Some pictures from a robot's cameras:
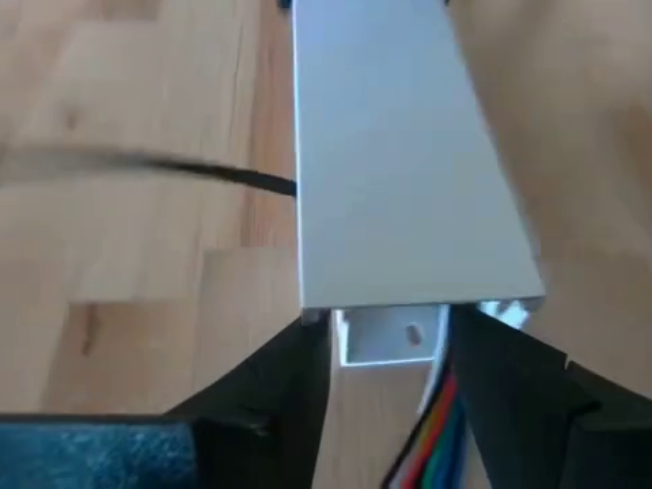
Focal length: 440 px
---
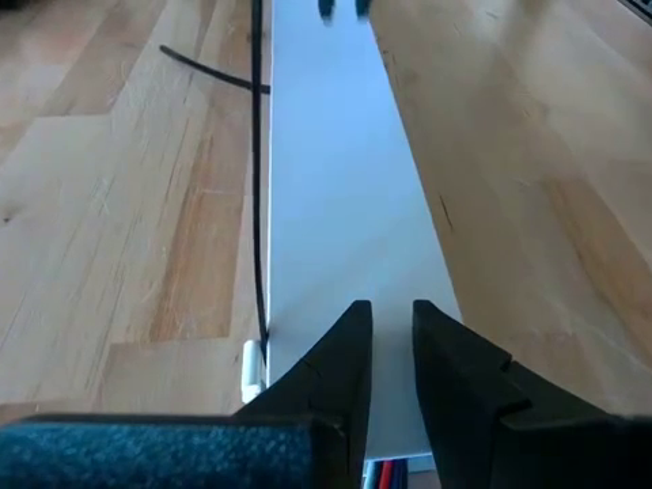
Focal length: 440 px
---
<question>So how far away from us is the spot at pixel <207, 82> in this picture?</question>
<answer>about 248mm</answer>
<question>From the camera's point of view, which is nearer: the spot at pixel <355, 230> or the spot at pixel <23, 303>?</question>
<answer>the spot at pixel <355, 230></answer>
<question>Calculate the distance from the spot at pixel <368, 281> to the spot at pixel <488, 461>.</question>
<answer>about 63mm</answer>
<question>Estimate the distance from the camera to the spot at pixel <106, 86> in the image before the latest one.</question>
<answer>about 222mm</answer>
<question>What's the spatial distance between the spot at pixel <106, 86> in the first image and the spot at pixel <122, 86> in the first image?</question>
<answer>about 8mm</answer>
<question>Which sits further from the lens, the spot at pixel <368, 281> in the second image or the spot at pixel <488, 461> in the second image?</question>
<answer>the spot at pixel <368, 281> in the second image</answer>
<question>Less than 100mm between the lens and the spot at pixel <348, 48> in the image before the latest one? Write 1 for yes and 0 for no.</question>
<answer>0</answer>
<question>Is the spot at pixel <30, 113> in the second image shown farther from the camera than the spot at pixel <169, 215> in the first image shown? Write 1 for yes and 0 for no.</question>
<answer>1</answer>
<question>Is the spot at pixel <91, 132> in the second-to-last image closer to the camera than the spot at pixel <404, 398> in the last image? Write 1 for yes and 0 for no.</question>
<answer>0</answer>
